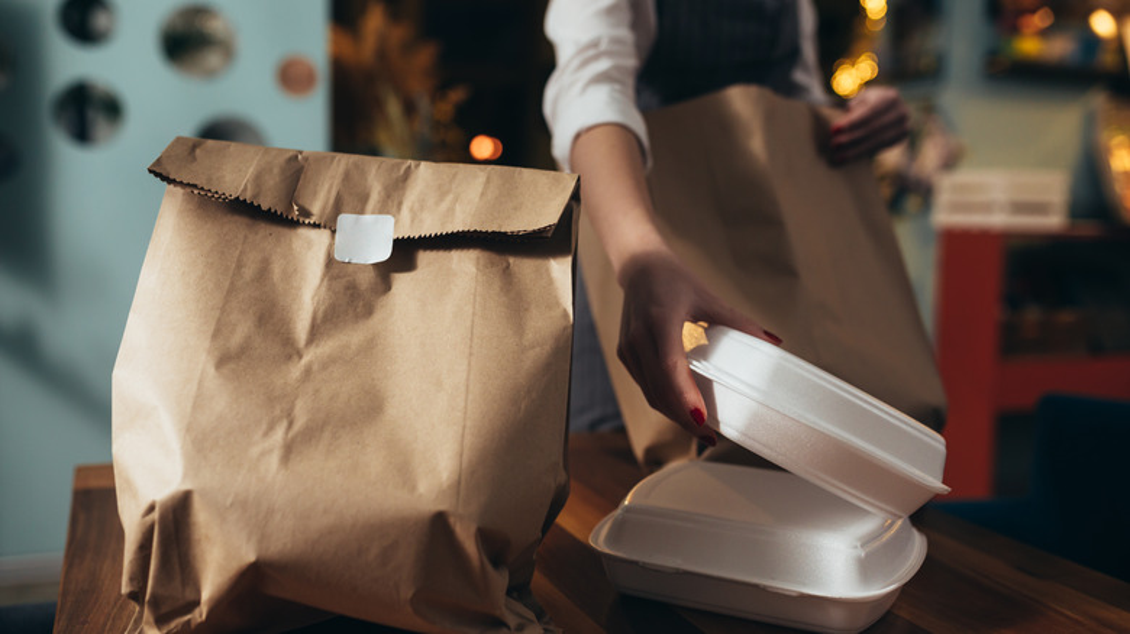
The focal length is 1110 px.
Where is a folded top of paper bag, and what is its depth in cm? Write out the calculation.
Location: (358, 193)
Edge pixels: (149, 167), (561, 207)
Apparent size = sqrt((561 - 149)^2 + (207 - 167)^2) = 414 px
Real size: about 26.0 cm
Depth = focal length * real size / apparent size = 1110 * 26.0 / 414 = 69.7 cm
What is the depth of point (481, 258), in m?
0.690
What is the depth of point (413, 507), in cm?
62.5
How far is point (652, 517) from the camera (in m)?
0.739
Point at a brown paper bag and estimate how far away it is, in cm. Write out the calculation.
Location: (775, 254)
Edge pixels: (654, 112), (935, 427)
Apparent size = sqrt((935 - 654)^2 + (427 - 112)^2) = 422 px
Real size: about 36.6 cm
Depth = focal length * real size / apparent size = 1110 * 36.6 / 422 = 96.3 cm
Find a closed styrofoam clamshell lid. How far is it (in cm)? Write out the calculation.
Location: (761, 534)
Edge pixels: (610, 514), (923, 558)
Apparent size = sqrt((923 - 610)^2 + (558 - 514)^2) = 316 px
Real size: about 20.4 cm
Depth = focal length * real size / apparent size = 1110 * 20.4 / 316 = 71.7 cm
